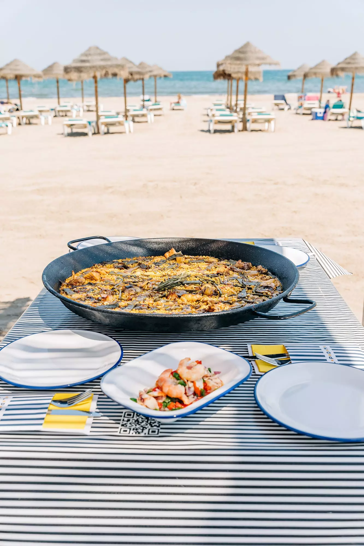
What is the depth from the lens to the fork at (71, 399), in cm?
128.0
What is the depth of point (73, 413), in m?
1.207
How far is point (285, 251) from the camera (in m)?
2.543
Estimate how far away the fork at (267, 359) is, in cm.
149.9
